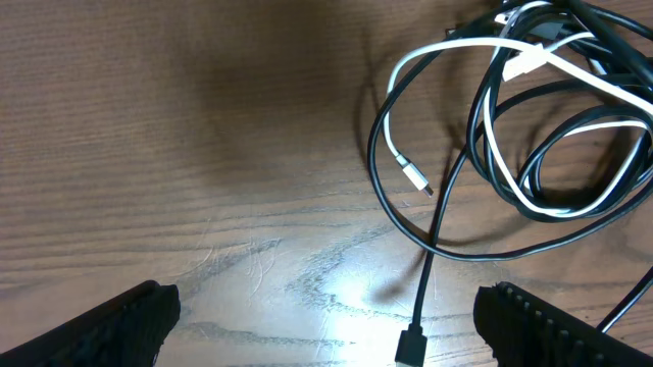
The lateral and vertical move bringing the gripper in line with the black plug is 50 mm to the right and 103 mm down.
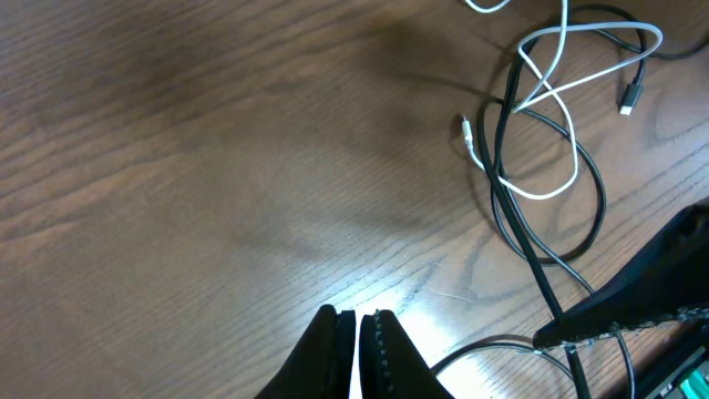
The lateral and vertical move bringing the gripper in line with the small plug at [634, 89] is 254 mm to the right and 20 mm up.
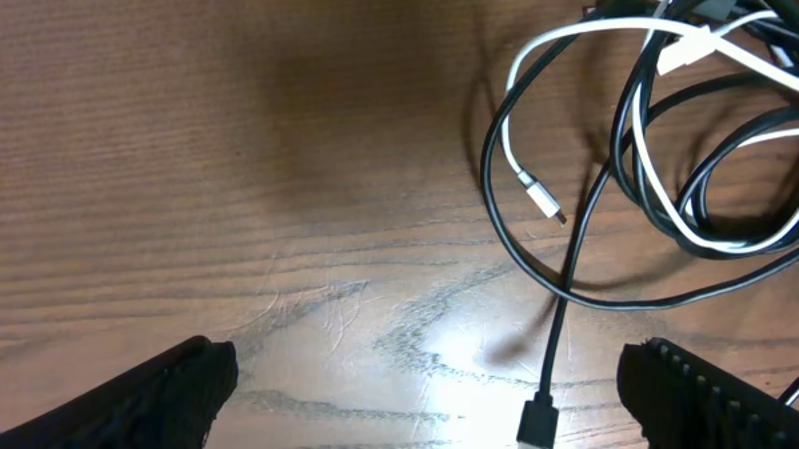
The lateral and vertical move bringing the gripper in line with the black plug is 51 mm to the right and 105 mm down.
